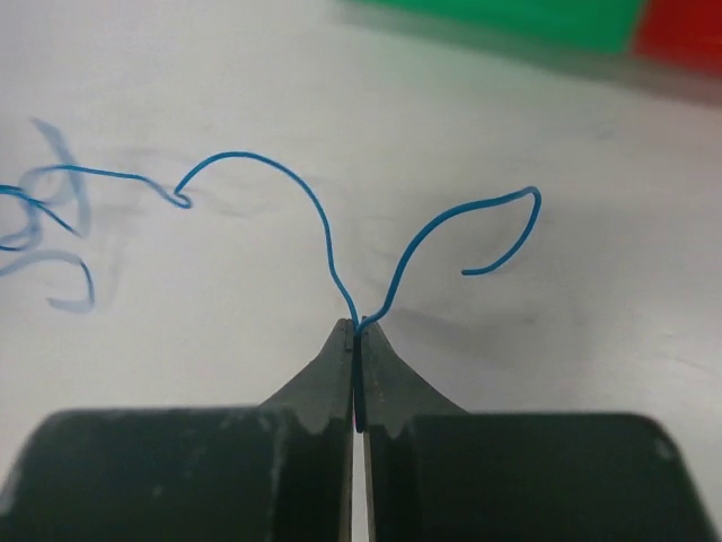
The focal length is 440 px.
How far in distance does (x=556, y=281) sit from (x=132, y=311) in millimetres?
218

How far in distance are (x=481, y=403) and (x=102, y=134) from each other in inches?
10.52

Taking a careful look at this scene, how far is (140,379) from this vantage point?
0.239 m

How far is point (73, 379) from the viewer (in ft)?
0.858

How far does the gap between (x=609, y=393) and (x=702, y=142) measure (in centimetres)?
8.8

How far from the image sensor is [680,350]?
0.462 feet

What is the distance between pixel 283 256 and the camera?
20.7cm

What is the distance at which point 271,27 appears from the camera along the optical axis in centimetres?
22.1

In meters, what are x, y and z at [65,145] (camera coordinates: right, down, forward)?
(-0.193, -0.086, 0.284)

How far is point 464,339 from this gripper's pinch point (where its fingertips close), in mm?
46

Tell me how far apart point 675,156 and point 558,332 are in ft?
0.230

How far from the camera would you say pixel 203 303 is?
0.224 meters

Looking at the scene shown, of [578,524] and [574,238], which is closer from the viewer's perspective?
[578,524]

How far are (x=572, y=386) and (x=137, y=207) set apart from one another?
238 mm

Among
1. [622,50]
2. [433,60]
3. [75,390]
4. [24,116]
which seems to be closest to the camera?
[622,50]

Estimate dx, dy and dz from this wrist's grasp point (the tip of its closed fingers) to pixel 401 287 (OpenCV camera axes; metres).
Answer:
(0.017, -0.013, 0.032)

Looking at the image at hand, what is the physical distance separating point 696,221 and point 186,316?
0.222 meters

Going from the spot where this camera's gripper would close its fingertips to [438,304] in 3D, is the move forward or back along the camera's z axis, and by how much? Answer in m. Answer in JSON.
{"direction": "forward", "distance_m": 0.025}

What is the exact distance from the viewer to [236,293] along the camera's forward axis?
0.216 meters

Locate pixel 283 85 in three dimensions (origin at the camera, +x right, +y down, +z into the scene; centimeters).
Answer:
(-3.9, -9.4, 21.5)

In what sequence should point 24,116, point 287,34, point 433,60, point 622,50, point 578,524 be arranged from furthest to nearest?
point 24,116 → point 287,34 → point 433,60 → point 622,50 → point 578,524

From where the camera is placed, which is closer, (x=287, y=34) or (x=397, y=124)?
(x=397, y=124)

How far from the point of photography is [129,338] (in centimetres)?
24.5

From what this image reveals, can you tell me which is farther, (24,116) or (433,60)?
(24,116)

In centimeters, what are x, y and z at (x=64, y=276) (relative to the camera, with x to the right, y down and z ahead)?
(-18.6, -0.1, 27.3)

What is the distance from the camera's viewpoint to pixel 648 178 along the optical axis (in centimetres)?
14.8

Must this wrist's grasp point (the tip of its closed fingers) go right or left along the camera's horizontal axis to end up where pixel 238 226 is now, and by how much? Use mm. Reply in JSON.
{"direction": "left", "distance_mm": 60}
